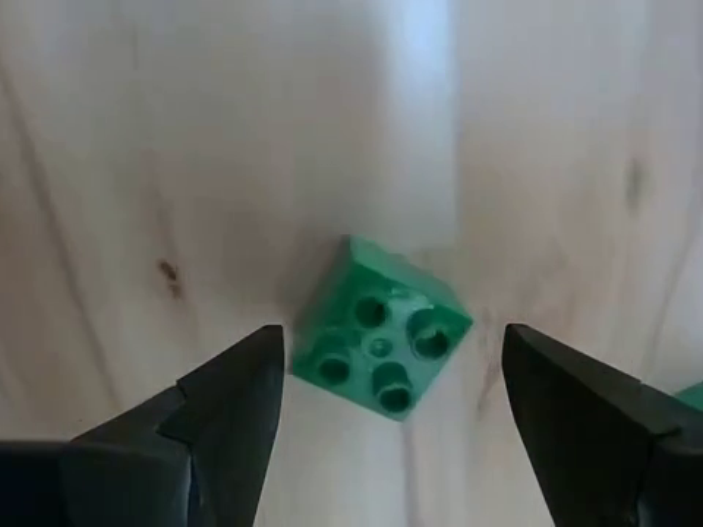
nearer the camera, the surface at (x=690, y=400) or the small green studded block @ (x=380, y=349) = small green studded block @ (x=380, y=349)
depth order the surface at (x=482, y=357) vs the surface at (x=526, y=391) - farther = surface at (x=482, y=357)
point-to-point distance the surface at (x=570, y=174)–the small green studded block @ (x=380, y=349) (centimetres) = 6.5
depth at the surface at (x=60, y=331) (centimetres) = 12.6
